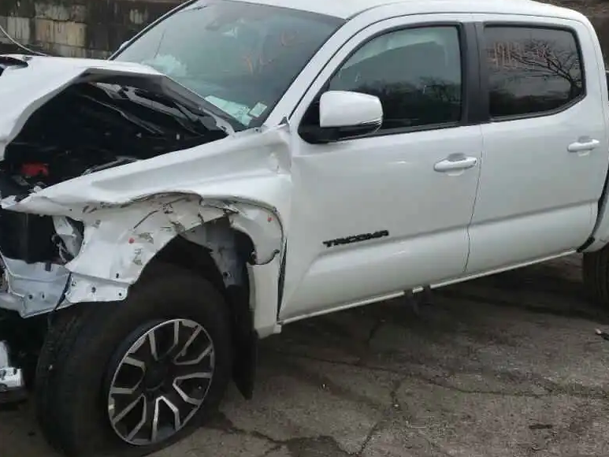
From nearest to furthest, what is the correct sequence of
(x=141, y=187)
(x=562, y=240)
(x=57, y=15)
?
1. (x=141, y=187)
2. (x=562, y=240)
3. (x=57, y=15)

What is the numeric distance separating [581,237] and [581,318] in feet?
2.59

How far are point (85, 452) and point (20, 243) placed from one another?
86 cm

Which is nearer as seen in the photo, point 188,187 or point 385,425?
point 188,187

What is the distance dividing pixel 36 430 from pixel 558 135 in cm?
307

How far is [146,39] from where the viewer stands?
468 cm

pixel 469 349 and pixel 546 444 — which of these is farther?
pixel 469 349

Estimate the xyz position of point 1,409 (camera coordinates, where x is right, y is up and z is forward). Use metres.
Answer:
(-1.39, -0.83, 3.80)

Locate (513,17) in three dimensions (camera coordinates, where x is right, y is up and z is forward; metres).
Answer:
(1.11, 1.12, 4.53)

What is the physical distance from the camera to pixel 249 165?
3.41 metres

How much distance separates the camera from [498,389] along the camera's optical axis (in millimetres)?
4401

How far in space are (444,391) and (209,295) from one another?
1.53 meters

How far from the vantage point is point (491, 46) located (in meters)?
4.37

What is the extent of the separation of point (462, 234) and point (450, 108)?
0.65 m

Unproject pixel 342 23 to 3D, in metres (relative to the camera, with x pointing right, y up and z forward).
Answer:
(0.17, 0.94, 3.88)

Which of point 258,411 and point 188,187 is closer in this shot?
point 188,187

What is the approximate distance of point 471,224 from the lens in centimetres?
435

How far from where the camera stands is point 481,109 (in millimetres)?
4284

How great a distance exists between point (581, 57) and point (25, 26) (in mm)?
17749

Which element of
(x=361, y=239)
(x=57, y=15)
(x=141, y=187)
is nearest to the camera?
(x=141, y=187)

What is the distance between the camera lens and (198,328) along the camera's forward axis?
346 cm

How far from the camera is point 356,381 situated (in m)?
4.39

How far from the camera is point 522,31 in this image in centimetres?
457
